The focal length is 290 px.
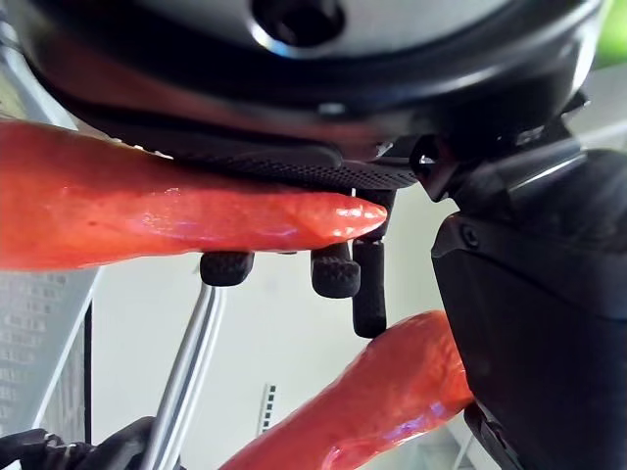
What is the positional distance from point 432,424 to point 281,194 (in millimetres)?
90

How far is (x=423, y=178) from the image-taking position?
69mm

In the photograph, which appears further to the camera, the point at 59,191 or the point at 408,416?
the point at 408,416

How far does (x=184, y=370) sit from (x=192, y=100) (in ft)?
0.527

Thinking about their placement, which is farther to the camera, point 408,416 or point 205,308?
point 205,308

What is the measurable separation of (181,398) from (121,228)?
131mm

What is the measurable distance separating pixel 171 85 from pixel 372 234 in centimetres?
9.5

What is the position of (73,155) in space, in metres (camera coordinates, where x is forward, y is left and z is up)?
(0.063, 0.055, 0.021)

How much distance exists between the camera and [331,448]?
3.67 inches

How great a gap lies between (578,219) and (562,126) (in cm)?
1.7

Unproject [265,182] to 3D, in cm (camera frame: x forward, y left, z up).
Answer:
(7.8, 1.6, 1.9)

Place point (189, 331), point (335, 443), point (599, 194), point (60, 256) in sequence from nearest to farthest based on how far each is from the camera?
point (599, 194)
point (60, 256)
point (335, 443)
point (189, 331)

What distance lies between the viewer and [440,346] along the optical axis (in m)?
0.099

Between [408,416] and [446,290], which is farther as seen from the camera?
[408,416]

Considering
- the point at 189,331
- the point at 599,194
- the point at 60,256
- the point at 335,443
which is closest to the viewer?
the point at 599,194

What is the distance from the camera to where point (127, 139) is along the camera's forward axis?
5.8cm

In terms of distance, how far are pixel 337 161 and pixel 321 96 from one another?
2.0 cm

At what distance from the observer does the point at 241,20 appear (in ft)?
0.115

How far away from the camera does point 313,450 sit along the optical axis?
9.3 centimetres

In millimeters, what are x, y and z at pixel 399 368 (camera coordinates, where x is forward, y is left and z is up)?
(98, -25, -39)

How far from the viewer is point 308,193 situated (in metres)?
0.081

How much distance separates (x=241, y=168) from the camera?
0.073 m

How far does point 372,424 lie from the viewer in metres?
0.095
